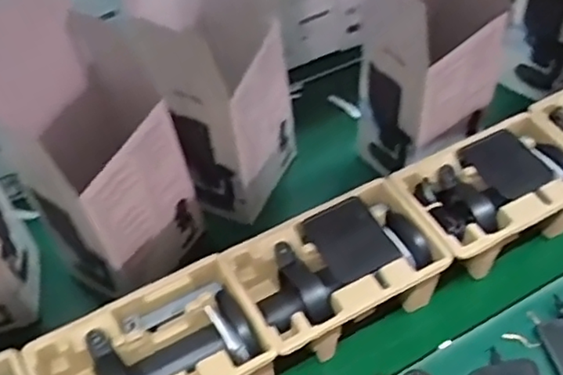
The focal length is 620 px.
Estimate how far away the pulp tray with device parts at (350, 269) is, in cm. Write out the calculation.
Edge pixels: (266, 333), (438, 236)
Actual size ≈ 23.3 cm
Size in the image = sqrt((438 - 266)^2 + (333 - 236)^2) = 197 px
Depth = focal length * actual size / size in the image = 620 * 23.3 / 197 = 73.3 cm
